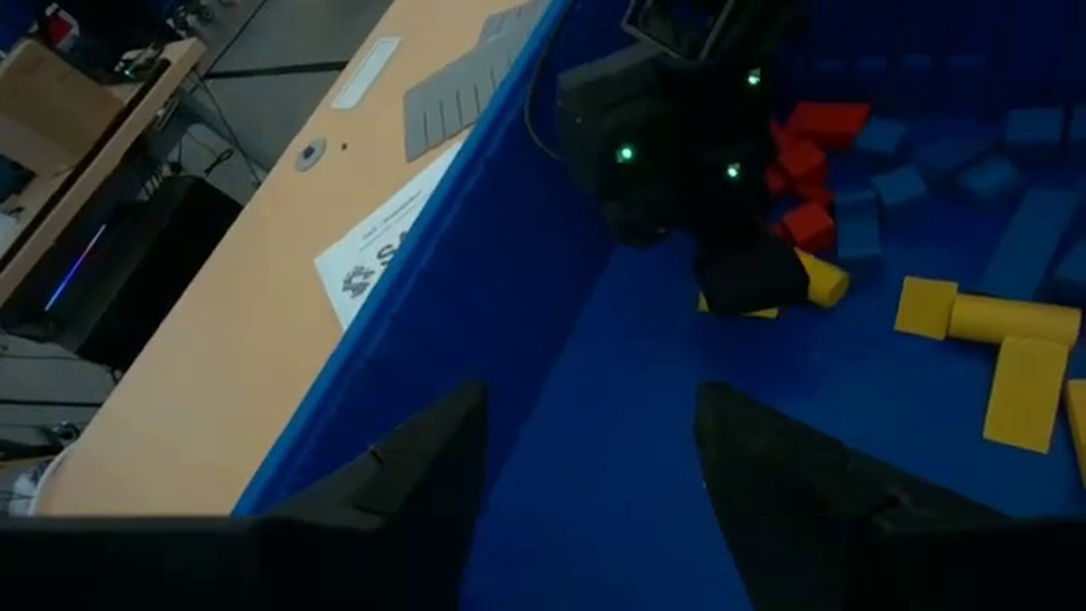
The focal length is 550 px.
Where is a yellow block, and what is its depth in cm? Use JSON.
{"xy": [1024, 401], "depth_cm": 32.5}
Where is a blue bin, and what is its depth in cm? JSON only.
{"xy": [537, 311], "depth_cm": 47.2}
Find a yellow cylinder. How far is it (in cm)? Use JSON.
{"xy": [990, 319], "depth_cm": 34.3}
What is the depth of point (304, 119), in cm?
283.0
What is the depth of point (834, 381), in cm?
39.5
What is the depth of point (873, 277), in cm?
41.5
